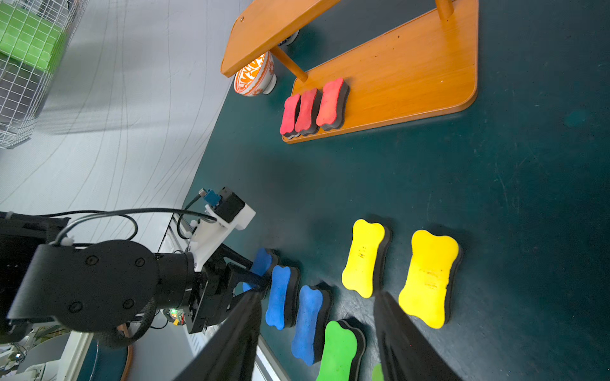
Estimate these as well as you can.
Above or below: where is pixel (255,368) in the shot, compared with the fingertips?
In the shot, pixel (255,368) is below the fingertips.

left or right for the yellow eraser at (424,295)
right

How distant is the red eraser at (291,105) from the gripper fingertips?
Around 33.4 cm to the red eraser at (291,105).

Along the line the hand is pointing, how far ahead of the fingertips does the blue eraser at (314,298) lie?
Estimated 10.5 cm.

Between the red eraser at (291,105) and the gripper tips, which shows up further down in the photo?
In the photo, the gripper tips appear further down.

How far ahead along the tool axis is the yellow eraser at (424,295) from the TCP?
Around 6.4 cm to go.

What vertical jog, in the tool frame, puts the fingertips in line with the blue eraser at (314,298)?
Move 12.9 cm down.

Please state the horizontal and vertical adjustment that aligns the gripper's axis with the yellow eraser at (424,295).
You'd move 9.4 cm right and 7.2 cm down.

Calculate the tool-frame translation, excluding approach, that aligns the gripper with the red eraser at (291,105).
Go 3.8 cm left and 4.1 cm up.

